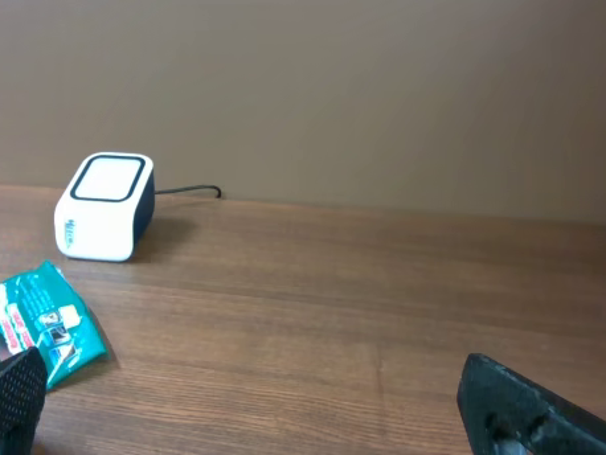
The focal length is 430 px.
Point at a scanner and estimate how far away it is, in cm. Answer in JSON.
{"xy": [105, 208], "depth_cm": 46.1}
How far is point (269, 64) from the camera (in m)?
0.551
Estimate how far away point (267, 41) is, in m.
0.539
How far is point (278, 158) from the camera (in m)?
0.606
